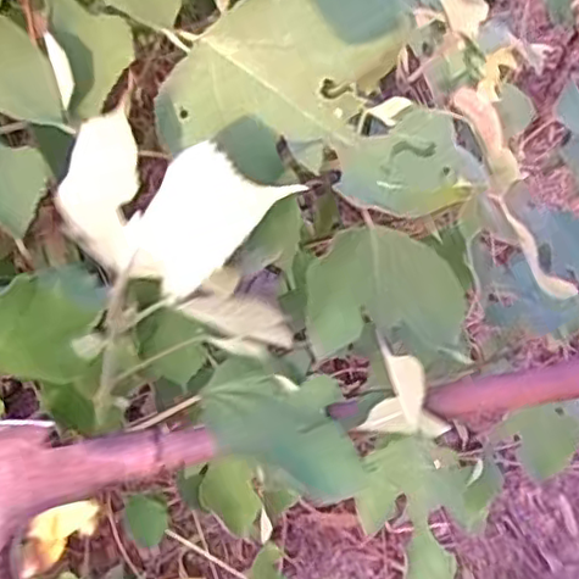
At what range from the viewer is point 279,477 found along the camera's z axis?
2.052ft

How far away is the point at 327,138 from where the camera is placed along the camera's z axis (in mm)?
431

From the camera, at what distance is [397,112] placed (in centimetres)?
44.2

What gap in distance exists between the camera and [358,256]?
40.0 cm

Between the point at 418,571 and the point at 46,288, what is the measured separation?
35.4 cm

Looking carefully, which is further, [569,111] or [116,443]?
[569,111]

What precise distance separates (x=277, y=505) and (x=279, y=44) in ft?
1.261

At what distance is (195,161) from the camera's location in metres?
0.319

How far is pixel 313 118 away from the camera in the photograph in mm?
433

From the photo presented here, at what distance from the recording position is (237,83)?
425mm

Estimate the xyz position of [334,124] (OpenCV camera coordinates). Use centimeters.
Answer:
(2.6, -9.2, 43.2)

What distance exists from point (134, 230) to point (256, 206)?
0.211 ft

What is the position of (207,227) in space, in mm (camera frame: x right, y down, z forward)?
(-33, -25, 310)

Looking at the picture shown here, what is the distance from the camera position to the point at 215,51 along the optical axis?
424 millimetres

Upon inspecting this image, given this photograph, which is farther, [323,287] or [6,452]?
[6,452]

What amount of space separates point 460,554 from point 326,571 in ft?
0.686

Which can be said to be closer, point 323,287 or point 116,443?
point 323,287

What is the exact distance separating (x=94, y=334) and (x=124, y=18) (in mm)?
184

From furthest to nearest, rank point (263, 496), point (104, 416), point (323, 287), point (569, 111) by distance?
point (569, 111) > point (263, 496) > point (104, 416) > point (323, 287)

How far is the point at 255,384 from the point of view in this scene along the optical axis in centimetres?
43.8

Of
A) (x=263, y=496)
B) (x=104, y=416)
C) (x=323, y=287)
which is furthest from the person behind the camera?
(x=263, y=496)

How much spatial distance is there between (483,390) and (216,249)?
0.212 metres

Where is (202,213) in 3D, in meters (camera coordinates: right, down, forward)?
(-0.035, -0.030, 0.312)
